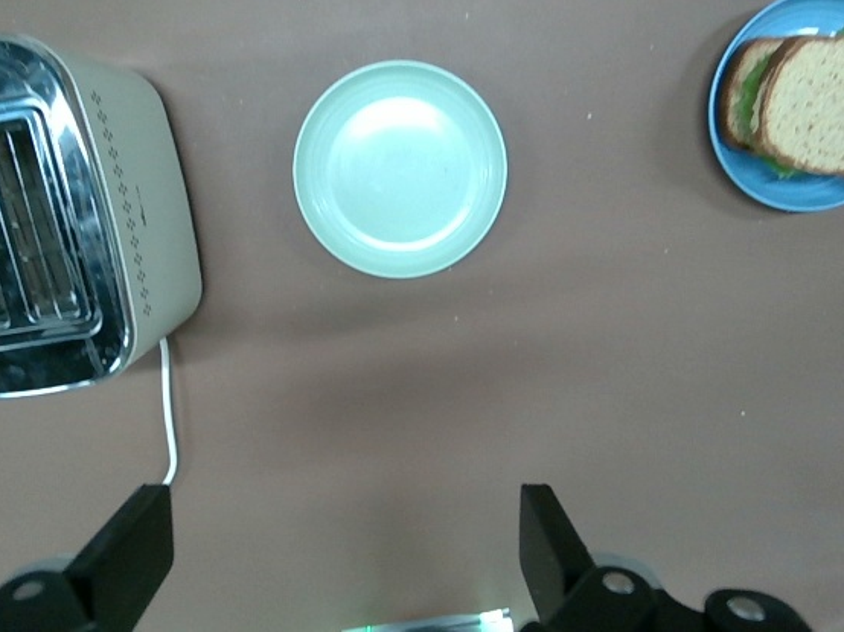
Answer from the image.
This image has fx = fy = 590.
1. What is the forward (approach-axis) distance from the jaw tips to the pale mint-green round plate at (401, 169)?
16.4 in.
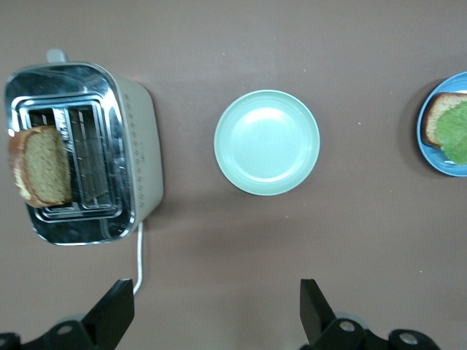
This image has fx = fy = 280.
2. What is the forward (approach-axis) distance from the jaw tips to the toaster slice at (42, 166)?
8.1 in.
